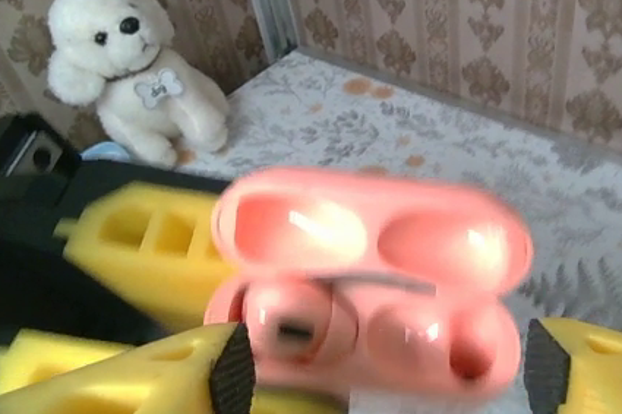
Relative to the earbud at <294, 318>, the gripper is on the right.
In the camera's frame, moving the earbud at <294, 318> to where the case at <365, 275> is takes 1.3 centimeters to the right, 0.7 centimeters up and 0.4 centimeters forward.
